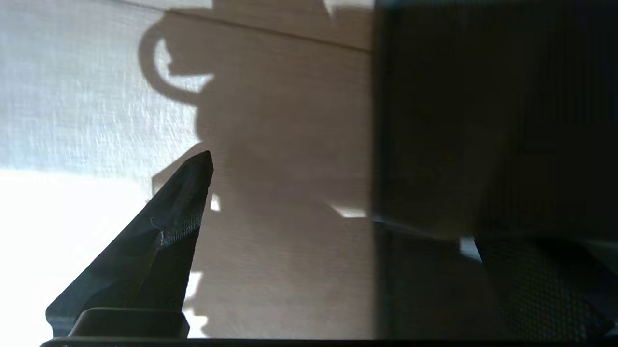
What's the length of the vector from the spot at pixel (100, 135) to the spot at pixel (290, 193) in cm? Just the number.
7.8
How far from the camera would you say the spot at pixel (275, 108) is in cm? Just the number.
13.0
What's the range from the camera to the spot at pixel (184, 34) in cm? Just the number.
11.5
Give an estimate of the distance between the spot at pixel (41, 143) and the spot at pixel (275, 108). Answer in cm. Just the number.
9.1
